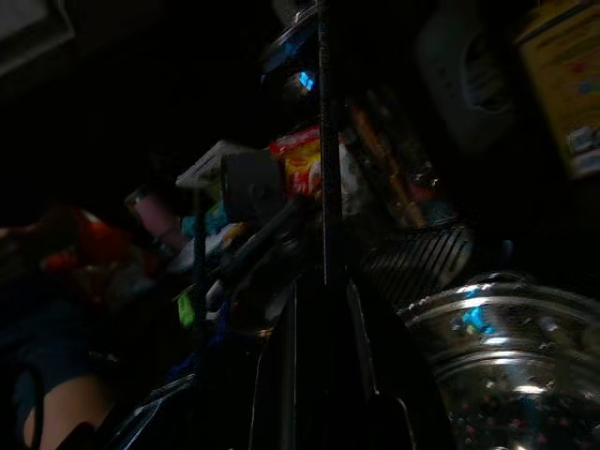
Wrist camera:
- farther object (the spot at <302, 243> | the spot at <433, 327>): The spot at <302, 243>.
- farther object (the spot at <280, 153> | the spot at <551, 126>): The spot at <280, 153>.
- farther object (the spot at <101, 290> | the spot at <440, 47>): The spot at <101, 290>.
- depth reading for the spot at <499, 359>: 0.236 m.
